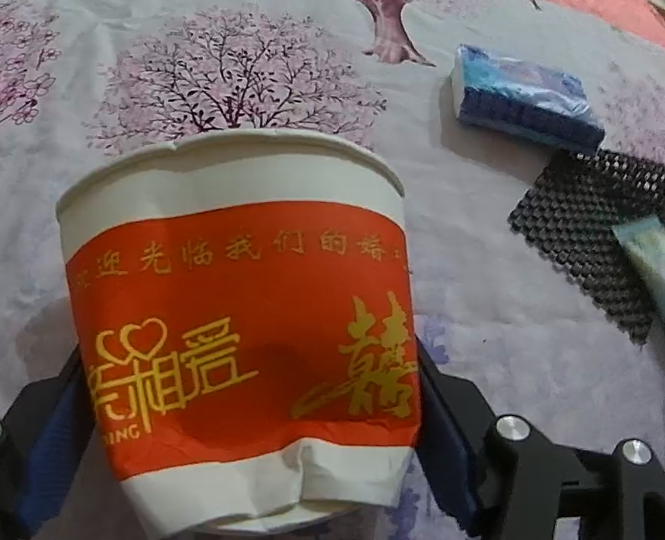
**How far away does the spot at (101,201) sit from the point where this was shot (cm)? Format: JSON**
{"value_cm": 9.0}

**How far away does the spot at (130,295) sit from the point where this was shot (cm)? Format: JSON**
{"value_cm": 8.5}

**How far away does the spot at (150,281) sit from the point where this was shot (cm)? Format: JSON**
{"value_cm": 8.6}

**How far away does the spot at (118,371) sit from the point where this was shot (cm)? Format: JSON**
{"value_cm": 8.1}

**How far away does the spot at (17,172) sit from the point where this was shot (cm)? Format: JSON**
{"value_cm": 14.2}

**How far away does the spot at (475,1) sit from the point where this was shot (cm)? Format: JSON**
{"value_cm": 30.4}

